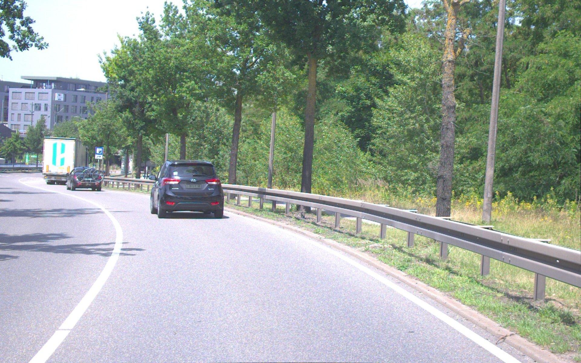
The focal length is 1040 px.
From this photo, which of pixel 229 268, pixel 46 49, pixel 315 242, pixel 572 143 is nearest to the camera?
pixel 229 268

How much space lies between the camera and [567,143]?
3399 centimetres

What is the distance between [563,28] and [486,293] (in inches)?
1371

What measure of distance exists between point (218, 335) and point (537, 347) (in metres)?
2.78

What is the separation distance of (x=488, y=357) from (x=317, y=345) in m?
1.44

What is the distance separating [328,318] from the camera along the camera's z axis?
10300 mm

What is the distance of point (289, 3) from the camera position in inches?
1091

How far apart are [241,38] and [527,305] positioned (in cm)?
3021

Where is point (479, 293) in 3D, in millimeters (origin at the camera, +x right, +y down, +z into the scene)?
(2095, 1262, 11401)

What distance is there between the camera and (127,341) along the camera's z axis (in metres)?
8.95

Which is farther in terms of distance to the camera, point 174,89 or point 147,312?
point 174,89

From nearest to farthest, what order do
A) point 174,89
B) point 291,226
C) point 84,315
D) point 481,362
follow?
1. point 481,362
2. point 84,315
3. point 291,226
4. point 174,89

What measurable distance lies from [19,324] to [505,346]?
453cm

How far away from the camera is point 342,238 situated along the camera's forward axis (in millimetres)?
19600

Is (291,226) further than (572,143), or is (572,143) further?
(572,143)

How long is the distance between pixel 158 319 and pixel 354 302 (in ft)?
7.82

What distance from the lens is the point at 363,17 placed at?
94.4 ft

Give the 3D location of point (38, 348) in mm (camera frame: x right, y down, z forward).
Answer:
(-2095, 1420, 8679)

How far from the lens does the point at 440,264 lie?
14.7m

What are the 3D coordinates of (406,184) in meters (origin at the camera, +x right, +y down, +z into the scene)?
(4.97, 0.29, 43.49)

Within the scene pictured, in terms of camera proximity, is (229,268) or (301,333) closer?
(301,333)

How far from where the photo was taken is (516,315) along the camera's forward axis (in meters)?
10.1

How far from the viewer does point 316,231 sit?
21.8 m
